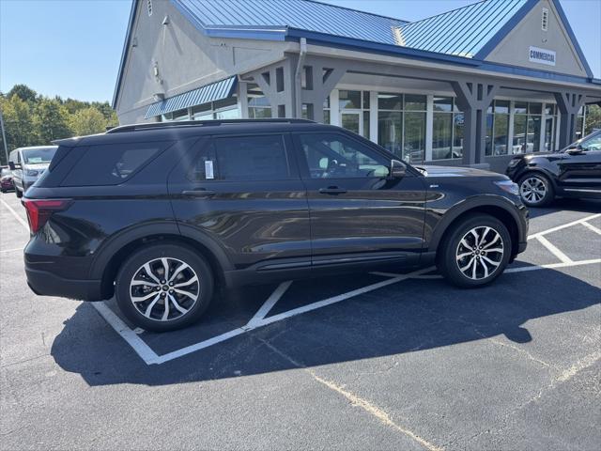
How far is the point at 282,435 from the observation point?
2449 millimetres

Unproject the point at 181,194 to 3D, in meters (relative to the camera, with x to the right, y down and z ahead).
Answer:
(-1.06, -0.28, 3.71)

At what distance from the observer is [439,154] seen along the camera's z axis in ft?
56.9

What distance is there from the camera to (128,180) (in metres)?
3.68

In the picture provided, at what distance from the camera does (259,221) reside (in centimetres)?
385

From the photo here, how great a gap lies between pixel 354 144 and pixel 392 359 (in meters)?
2.10

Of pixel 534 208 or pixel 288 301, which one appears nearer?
pixel 288 301

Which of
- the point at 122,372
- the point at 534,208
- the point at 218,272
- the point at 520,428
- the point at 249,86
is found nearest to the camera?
the point at 520,428

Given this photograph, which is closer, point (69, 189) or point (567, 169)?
point (69, 189)

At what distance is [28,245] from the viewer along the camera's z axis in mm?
3645

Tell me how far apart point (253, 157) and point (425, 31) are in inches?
588

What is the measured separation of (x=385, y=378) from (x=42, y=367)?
2.71 meters

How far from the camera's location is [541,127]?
22.2 metres

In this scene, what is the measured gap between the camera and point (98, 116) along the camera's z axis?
62531 mm

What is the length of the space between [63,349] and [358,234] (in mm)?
2879

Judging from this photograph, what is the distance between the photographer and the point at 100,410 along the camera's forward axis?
2758mm

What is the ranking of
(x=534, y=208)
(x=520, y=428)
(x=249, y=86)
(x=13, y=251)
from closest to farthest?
(x=520, y=428) < (x=13, y=251) < (x=534, y=208) < (x=249, y=86)

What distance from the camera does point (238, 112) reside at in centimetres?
1196

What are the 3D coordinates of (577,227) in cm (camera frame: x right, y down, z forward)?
(493, 4, 739)

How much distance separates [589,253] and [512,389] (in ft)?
13.6

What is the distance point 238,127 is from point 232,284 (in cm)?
150

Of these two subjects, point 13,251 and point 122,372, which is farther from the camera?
point 13,251

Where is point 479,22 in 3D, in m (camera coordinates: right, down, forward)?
(6.52, -7.41, 15.18)
